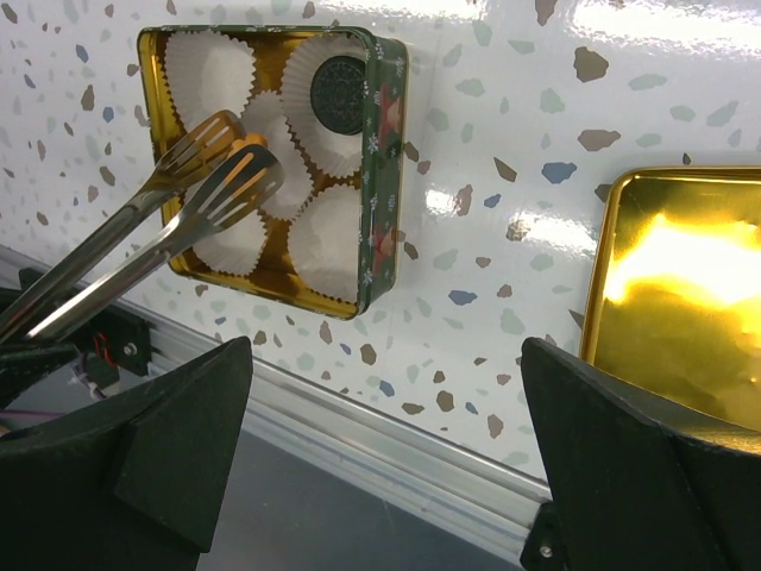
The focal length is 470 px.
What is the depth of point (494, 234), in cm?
29.9
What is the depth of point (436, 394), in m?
0.36
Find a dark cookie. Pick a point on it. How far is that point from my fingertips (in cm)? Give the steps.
Where the fingertips would meet: at (385, 349), depth ≈ 14.9 cm
Dark cookie: at (341, 83), depth ≈ 28.6 cm
Ahead = object depth − fingertip depth = 28.6 − 14.9 = 13.7 cm
Right of the fingertips ≈ -2.8 cm
Down from the fingertips ≈ -14.6 cm
Distance = √(ahead² + right² + down²) = √(13.7² + (-2.8)² + (-14.6)²) = 20.2 cm
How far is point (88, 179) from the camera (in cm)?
44.7
